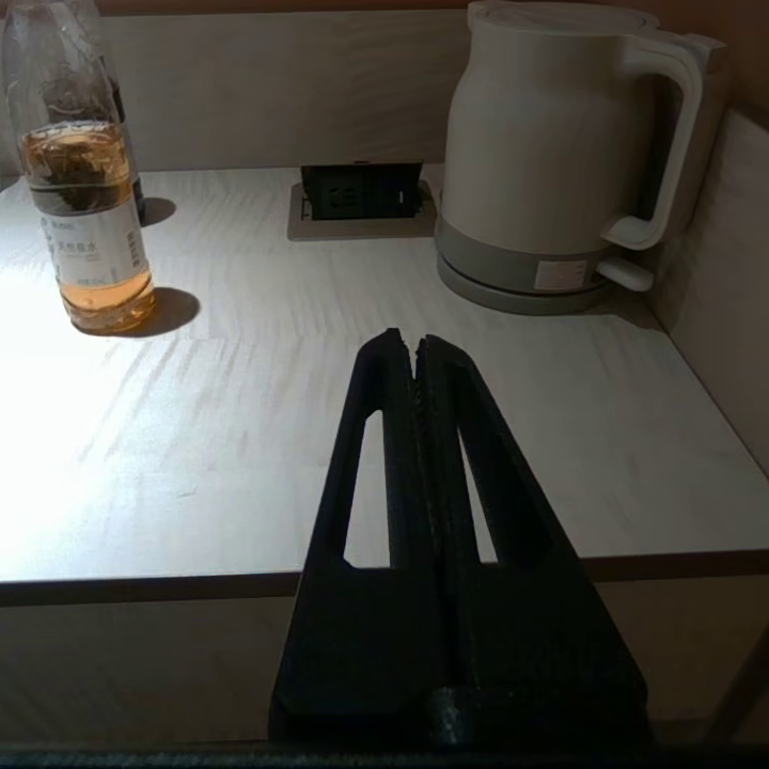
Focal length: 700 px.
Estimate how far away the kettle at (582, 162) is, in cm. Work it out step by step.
Real size ≈ 16.8 cm
Endpoints: (448, 138), (700, 184)
Size in pixels = √((700 - 448)² + (184 - 138)²) = 256 px
Distance = focal length × real size / size in pixels = 700 × 16.8 / 256 = 45.9 cm
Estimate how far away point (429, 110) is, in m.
0.71
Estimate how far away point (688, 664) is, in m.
0.38
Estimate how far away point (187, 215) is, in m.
0.65
